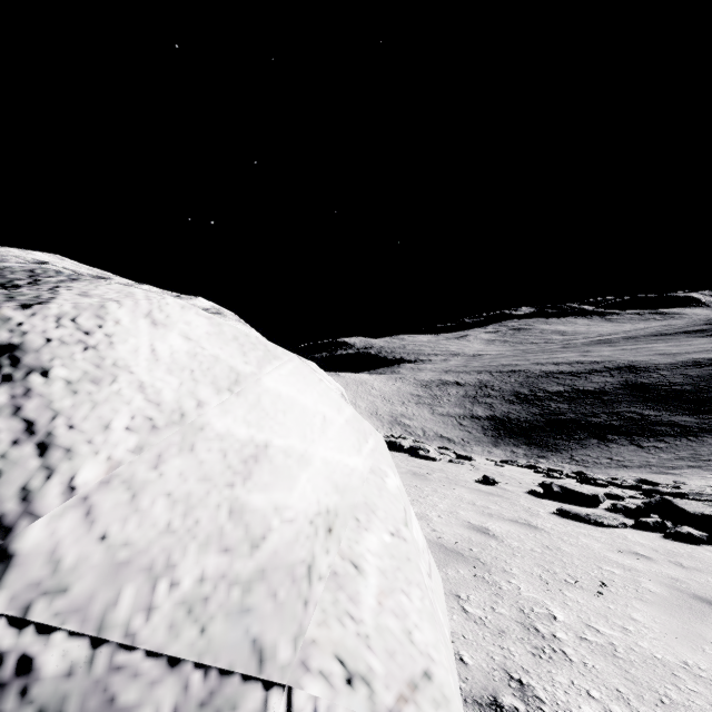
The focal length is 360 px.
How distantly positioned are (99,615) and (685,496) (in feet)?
48.3

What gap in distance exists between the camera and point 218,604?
2.99 feet

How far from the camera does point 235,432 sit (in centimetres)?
132

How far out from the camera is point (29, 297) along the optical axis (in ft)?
4.77

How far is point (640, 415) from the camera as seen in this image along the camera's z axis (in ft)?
198

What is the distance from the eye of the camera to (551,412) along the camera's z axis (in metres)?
71.9

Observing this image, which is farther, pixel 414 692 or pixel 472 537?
pixel 472 537

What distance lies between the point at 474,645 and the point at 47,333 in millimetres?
3021

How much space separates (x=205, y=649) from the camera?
2.74ft

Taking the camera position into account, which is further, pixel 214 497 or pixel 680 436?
pixel 680 436

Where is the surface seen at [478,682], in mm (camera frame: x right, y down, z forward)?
(718, 1908, 2080)

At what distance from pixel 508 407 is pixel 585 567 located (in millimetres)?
81421

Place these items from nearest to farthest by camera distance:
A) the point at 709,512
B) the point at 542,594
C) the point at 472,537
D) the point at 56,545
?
the point at 56,545, the point at 542,594, the point at 472,537, the point at 709,512

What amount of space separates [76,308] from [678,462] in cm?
5631

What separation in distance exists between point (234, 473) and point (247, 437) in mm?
158

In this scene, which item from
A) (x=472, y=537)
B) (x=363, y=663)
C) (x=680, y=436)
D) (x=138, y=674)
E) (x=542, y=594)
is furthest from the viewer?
(x=680, y=436)

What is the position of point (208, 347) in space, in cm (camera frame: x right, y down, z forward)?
(-68, -4, 163)

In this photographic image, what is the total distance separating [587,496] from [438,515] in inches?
184

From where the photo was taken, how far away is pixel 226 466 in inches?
47.4

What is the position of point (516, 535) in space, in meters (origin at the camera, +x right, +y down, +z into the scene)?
(2.23, 2.50, 4.95)

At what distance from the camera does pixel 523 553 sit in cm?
429

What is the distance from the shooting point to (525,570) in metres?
3.79

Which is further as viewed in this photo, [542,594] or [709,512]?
[709,512]
